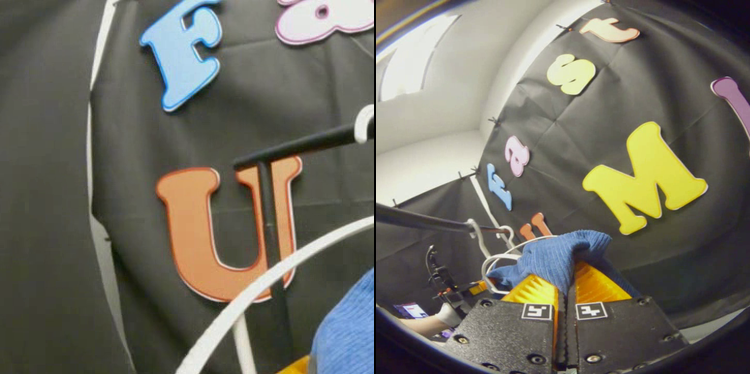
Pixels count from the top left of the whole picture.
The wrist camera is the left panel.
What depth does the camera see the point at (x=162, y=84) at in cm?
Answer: approx. 69.6 cm
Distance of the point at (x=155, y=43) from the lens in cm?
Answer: approx. 71.9 cm
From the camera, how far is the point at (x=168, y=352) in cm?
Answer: approx. 65.0 cm
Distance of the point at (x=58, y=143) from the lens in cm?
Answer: approx. 68.3 cm
